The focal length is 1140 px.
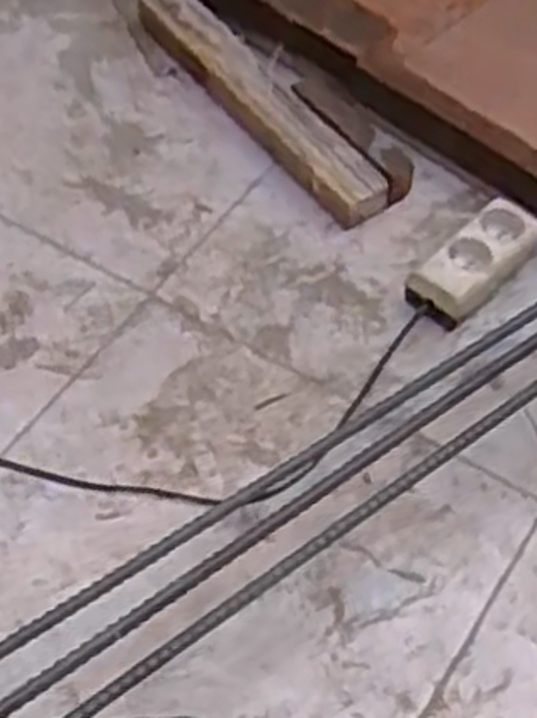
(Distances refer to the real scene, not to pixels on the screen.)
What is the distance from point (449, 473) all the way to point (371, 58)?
468mm

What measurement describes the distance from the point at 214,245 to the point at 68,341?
17.1cm

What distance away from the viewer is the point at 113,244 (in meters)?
1.101

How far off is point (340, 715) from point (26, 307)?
1.543 feet

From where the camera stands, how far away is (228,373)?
100.8 centimetres

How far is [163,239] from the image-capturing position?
110.3cm

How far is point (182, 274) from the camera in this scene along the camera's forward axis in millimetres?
1076

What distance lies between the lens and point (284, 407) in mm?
983

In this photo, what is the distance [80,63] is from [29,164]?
0.555 feet

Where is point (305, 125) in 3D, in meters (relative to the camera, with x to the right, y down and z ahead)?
(0.036, -0.226, 1.170)

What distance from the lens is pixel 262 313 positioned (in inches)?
41.34

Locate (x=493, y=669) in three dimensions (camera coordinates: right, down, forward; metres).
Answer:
(0.171, 0.235, 0.845)

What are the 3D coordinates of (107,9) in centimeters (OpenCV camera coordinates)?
(-17.4, -37.3, 130.3)

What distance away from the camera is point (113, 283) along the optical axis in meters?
1.070

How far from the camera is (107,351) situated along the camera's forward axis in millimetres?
1021

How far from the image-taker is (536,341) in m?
0.936
